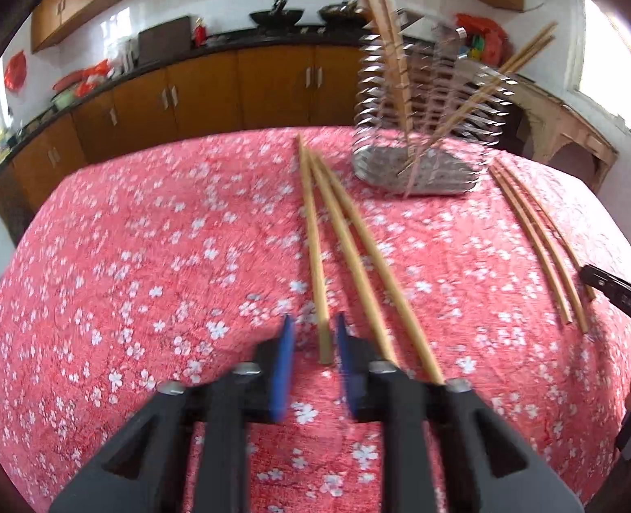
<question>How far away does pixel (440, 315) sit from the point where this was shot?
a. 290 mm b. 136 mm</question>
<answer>b. 136 mm</answer>
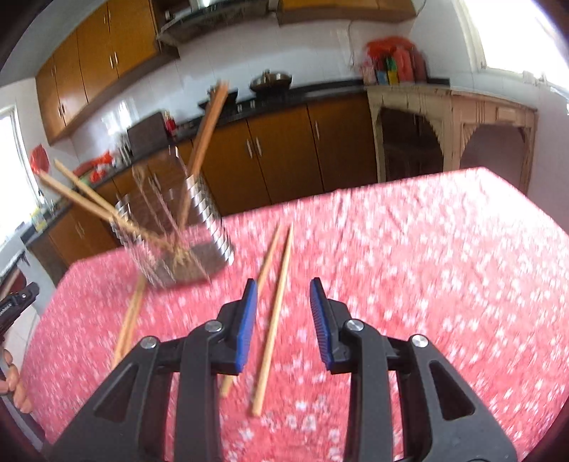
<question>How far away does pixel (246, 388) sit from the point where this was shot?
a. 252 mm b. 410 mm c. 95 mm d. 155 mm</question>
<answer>d. 155 mm</answer>
